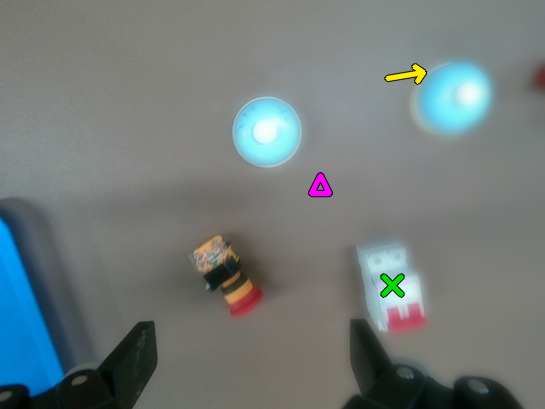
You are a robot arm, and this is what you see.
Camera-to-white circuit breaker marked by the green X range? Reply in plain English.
The estimated depth of the white circuit breaker marked by the green X from the camera is 27.7 cm.

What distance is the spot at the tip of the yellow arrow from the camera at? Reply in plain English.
Along the camera's viewing axis, the spot at the tip of the yellow arrow is 30.6 cm out.

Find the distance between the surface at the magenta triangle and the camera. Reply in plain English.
The camera is separated from the surface at the magenta triangle by 32.5 cm.

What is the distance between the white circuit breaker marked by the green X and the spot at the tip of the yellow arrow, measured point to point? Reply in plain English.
Taking depth into account, the white circuit breaker marked by the green X and the spot at the tip of the yellow arrow are 19.8 cm apart.

